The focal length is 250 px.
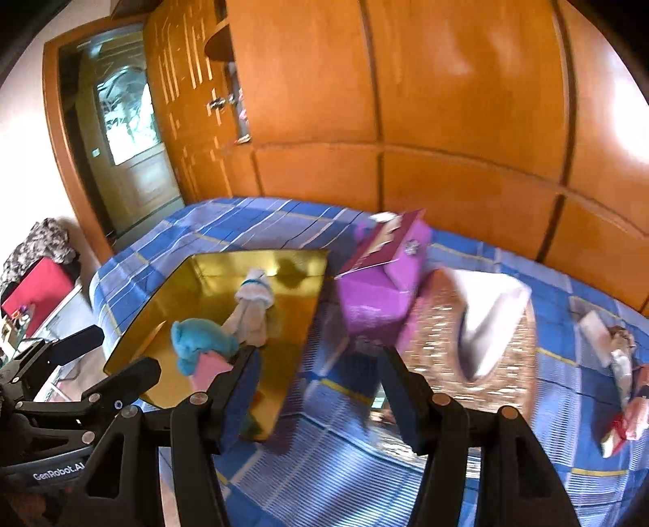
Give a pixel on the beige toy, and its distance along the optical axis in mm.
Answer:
(252, 308), 323 mm

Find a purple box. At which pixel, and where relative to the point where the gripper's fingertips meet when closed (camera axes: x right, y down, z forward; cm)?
[377,292], offset (4.6, -2.9, 6.6)

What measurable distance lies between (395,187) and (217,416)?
20.57 inches

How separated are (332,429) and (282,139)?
62.7 centimetres

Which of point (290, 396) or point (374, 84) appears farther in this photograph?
point (374, 84)

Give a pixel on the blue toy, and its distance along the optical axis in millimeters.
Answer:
[199, 341], 251 millimeters

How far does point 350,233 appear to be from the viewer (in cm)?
48.1

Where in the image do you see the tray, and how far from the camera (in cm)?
[292, 324], 32.9 cm

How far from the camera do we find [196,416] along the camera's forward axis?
6.5 centimetres

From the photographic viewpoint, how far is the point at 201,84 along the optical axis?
962 mm

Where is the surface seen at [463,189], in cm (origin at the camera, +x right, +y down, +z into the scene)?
(27.8, -18.0, 39.9)

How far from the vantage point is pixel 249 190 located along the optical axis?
0.76 meters

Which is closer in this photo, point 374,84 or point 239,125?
point 374,84

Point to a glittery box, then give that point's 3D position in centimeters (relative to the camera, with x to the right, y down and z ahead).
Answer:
(475,337), at (11.3, 3.9, 15.2)

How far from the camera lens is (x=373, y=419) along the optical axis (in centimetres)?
14.4

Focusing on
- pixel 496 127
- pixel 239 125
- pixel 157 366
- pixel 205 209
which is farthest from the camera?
pixel 239 125

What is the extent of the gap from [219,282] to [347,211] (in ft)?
1.05

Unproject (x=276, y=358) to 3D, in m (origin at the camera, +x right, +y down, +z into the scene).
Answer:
(-0.052, 0.092, 0.293)

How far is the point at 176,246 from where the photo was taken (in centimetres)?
56.2

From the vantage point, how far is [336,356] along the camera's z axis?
0.28 m

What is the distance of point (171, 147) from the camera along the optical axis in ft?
4.80

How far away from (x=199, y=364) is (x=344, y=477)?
0.599 ft
